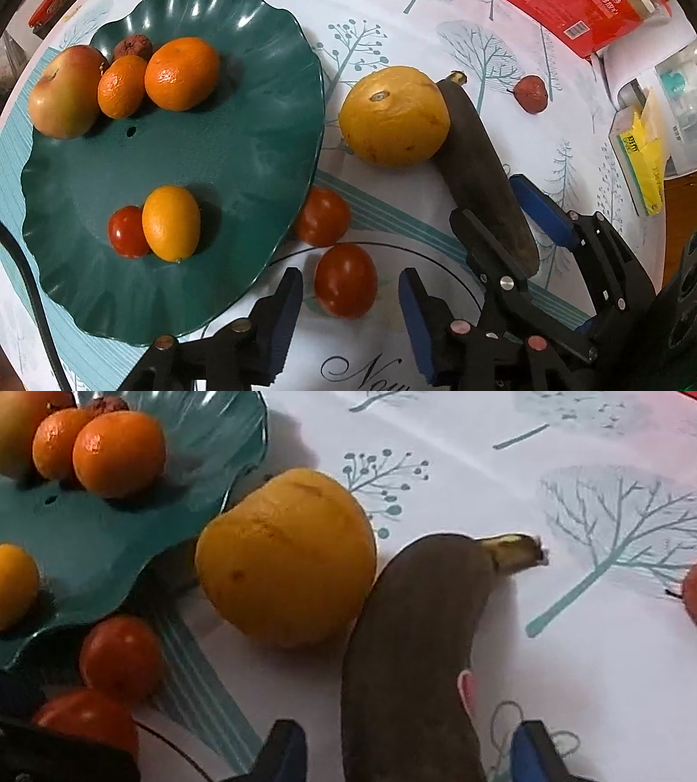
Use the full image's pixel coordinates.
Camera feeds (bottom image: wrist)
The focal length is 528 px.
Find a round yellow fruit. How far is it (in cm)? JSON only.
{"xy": [287, 559], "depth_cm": 13.5}
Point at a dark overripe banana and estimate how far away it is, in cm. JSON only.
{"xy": [424, 693], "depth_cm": 12.1}
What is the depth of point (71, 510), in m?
0.21
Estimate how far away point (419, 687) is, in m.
0.12
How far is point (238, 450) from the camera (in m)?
0.22
